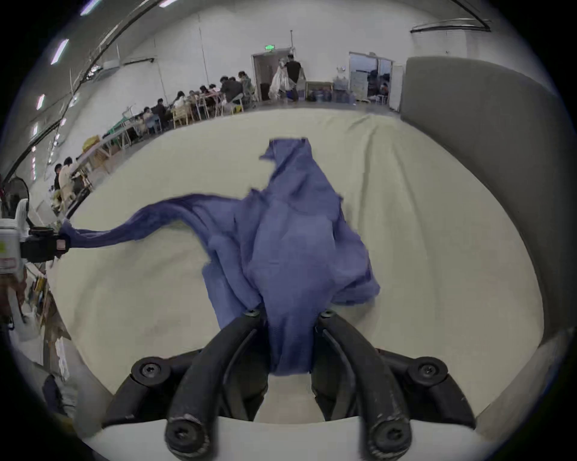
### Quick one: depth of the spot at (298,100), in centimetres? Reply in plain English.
Approximately 501.2 cm.

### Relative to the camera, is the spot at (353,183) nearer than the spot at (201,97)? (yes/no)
Yes.

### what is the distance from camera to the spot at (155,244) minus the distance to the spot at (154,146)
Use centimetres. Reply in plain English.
About -57.9 cm.

